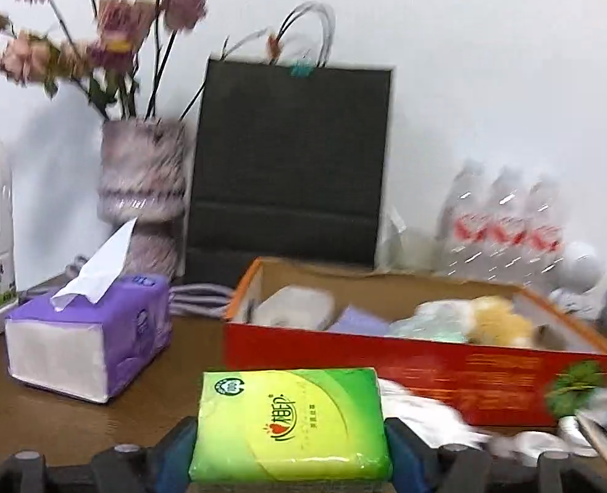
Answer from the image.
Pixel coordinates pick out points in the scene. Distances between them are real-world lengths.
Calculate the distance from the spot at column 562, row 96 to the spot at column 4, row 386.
Somewhere around 33in.

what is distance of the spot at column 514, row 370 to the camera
The spot at column 514, row 370 sits about 12in away.

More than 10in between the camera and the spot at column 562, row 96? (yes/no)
yes

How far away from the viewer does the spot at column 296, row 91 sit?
23in.

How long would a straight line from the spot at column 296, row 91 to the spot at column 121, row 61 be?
Best guess: 9in.

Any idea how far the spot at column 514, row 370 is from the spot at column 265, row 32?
About 22in.

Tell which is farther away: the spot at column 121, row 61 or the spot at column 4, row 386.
It would be the spot at column 121, row 61.

